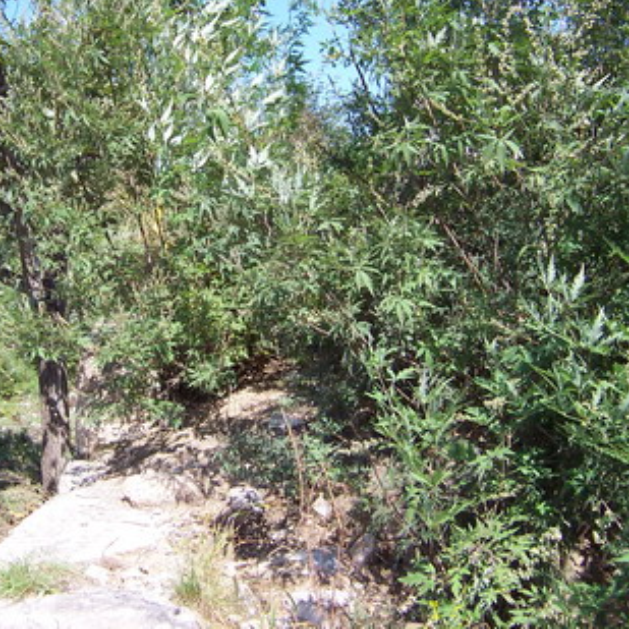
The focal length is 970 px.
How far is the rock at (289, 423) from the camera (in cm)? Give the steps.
Edge pixels: (266, 421), (306, 426)
Actual size ~ 27.8 cm
Apparent size = sqrt((306 - 266)**2 + (426 - 421)**2) = 40 px
Depth = focal length * actual size / apparent size = 970 * 27.8 / 40 = 674.1 cm
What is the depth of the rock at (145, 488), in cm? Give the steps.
Edge pixels: (121, 495), (173, 489)
Actual size ~ 28.5 cm
Apparent size = sqrt((173 - 121)**2 + (495 - 489)**2) = 52 px
Depth = focal length * actual size / apparent size = 970 * 28.5 / 52 = 531.6 cm
